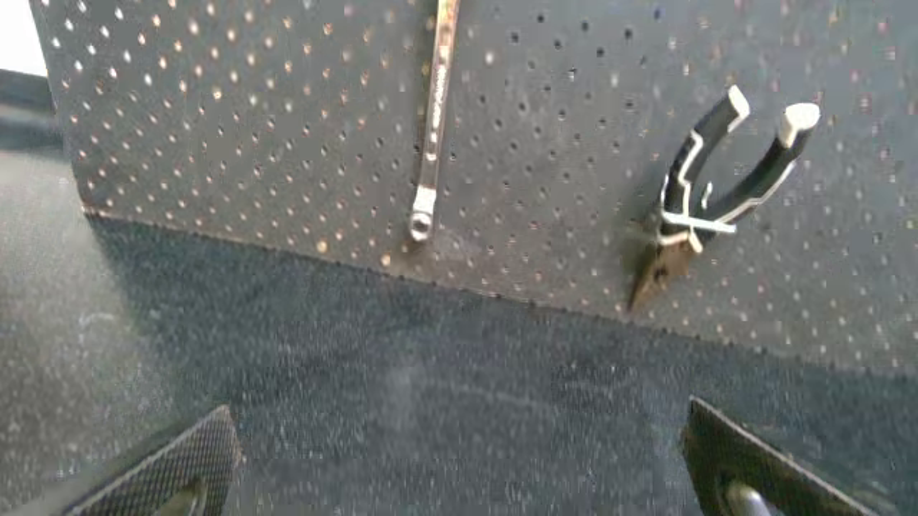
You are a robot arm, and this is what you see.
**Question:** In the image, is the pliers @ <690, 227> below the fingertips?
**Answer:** No.

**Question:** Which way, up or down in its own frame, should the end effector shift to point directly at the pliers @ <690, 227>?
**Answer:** Down.

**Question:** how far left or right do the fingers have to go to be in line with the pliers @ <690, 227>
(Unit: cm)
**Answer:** Right: 13.5 centimetres.

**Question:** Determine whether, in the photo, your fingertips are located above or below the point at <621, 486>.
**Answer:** Above.

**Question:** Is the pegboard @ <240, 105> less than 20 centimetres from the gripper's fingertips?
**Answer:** No.

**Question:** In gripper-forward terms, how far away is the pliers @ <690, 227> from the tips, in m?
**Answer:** 0.201 metres.

